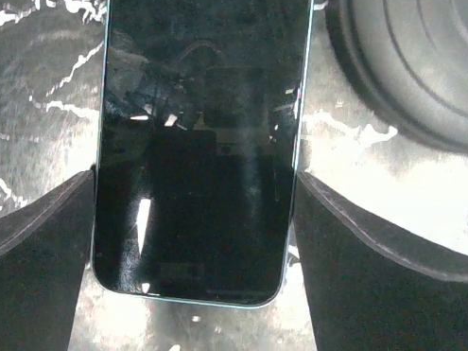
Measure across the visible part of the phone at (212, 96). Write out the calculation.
Physical size ≈ 6.9 cm
Opposite edges: (103, 87), (300, 104)
Size in the image = sqrt((300 - 103)^2 + (104 - 87)^2) = 198 px
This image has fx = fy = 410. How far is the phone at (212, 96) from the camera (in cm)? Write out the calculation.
Distance = focal length * physical size / size in the image = 410 * 6.9 / 198 = 14.3 cm
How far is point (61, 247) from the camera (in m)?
0.109
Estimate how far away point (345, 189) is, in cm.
15.4
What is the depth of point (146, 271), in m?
0.142
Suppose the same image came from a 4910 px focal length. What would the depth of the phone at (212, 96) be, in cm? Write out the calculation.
Distance = focal length * physical size / size in the image = 4910 * 6.9 / 198 = 171.1 cm
